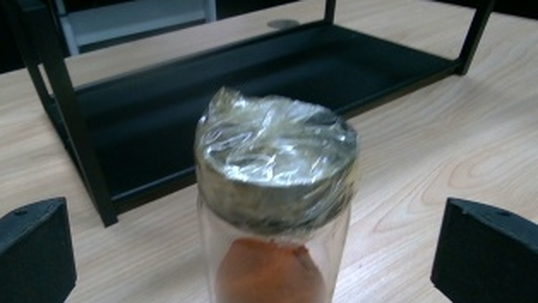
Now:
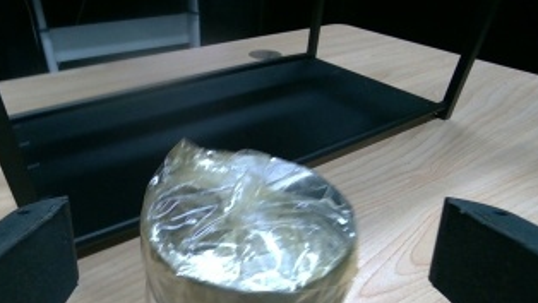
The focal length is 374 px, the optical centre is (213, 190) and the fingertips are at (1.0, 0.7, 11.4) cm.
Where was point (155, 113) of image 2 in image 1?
[183, 84]
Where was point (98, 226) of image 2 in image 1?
[143, 182]
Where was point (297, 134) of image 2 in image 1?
[316, 96]
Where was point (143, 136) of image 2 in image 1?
[175, 104]
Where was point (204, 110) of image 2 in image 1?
[227, 80]
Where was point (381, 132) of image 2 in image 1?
[397, 90]
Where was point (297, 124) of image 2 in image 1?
[316, 87]
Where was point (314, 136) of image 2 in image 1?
[332, 96]
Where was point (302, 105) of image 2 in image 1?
[320, 70]
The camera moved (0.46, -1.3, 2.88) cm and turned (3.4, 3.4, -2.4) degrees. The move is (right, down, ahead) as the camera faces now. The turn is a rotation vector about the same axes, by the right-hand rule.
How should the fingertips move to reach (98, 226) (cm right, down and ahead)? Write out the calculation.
In image 1: (143, 182)
Lens distortion: small
Without the rotation = (143, 182) rotated by (-3.4, -3.4, 2.4) degrees = (120, 201)
Shift in y = 201 − 226 = -25 px
Pixels from centre = 201 − 190 = 11 px
Depth = (focal length × move down − pixels from centre × move ahead) ÷ shift = (374 × (-1.3) − 11 × 2.88) ÷ (-25) = (-486.2 − 31.68) ÷ (-25) = -517.88 ÷ (-25) = 20.7 cm
Right of the camera = (x − centre x) × depth ÷ focal length = (98 − 213) × 20.7 ÷ 374 = -6.4 cm
Down from the camera = (y − centre y) × depth ÷ focal length = (226 − 190) × 20.7 ÷ 374 = 2.0 cm
Offset = (right, down, depth) − fingertips = (-6.4, 2.0, 20.7) − (1.0, 0.7, 11.4) = (-7.4, 1.3, 9.3) cm
Between the fingers? no
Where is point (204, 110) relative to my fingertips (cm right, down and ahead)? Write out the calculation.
In image 1: (227, 80)
Lens distortion: small
Without the rotation = (227, 80) rotated by (-3.4, -3.4, 2.4) degrees = (209, 104)
Shift in y = 104 − 110 = -6 px, too small to triangulate
Estimated depth ≈ 33.8 cm
Right of the camera = (x − centre x) × depth ÷ focal length = (204 − 213) × 33.8 ÷ 374 = -0.8 cm
Down from the camera = (y − centre y) × depth ÷ focal length = (110 − 190) × 33.8 ÷ 374 = -7.2 cm
Offset = (right, down, depth) − fingertips = (-0.8, -7.2, 33.8) − (1.0, 0.7, 11.4) = (-1.8, -7.9, 22.4) cm
Between the fingers? no
